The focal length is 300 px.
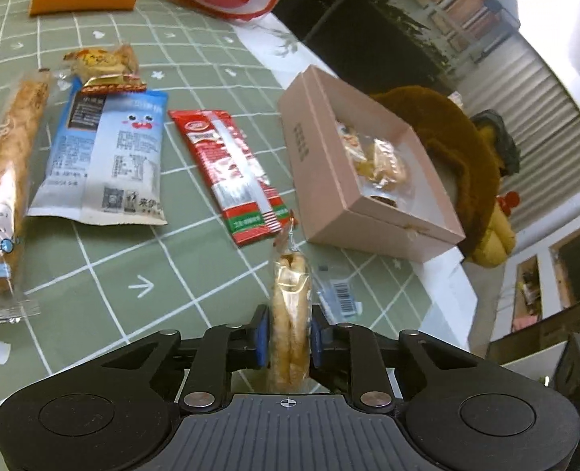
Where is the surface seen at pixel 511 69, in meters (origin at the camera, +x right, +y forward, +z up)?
(3.214, 2.951, 2.425)

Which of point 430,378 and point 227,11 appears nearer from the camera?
point 430,378

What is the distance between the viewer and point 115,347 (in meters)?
0.135

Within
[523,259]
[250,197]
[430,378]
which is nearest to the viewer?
[430,378]

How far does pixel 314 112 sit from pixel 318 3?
2.253 m

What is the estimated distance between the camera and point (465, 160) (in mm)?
666

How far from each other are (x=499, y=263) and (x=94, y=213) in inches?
93.01

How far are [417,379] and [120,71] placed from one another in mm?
259

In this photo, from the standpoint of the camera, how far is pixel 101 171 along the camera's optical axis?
0.160 metres

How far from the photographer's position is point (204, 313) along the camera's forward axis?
177 millimetres

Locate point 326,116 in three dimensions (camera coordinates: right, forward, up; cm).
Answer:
(3.4, 26.1, 11.1)

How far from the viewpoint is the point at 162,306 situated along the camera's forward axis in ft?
0.535

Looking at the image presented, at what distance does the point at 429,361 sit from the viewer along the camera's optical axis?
0.237 feet

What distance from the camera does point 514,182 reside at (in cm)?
342.3

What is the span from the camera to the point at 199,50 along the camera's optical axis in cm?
31.6

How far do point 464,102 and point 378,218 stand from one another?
15.599 feet

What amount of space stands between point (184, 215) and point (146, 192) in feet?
0.114

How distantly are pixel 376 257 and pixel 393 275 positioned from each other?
1.22 inches

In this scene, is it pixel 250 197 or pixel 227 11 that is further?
pixel 227 11

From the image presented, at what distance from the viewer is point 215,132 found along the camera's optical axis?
246mm

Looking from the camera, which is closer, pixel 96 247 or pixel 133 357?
pixel 133 357

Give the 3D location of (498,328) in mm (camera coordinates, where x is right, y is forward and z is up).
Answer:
(2003, 2261, -879)

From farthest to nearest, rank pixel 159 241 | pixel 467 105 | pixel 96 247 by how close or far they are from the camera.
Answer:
1. pixel 467 105
2. pixel 159 241
3. pixel 96 247
